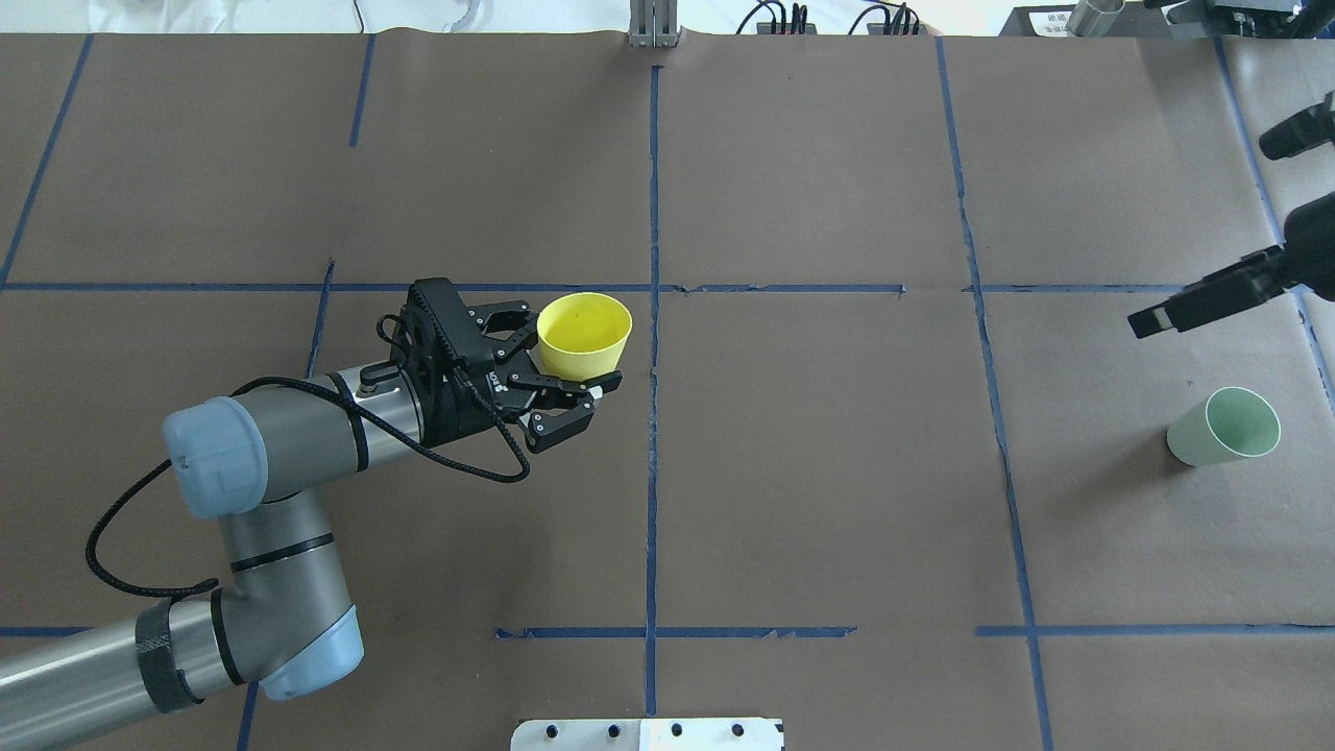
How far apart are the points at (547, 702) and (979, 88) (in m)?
0.95
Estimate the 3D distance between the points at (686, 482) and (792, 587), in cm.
15.9
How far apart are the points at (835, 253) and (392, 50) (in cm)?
67.7
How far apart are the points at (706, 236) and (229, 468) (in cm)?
61.6
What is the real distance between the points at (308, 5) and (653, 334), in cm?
86.8
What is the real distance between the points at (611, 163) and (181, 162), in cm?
56.0
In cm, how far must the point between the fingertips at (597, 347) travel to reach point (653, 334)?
21.6
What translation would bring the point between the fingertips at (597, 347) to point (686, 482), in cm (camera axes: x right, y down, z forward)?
8.5, 14.5, 15.5
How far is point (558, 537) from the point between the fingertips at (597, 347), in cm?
24.4
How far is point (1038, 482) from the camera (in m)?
0.82
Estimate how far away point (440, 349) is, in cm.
49.2
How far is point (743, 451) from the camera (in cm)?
82.3
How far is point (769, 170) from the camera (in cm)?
96.5
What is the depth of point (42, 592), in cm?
76.0
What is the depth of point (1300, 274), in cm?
50.5
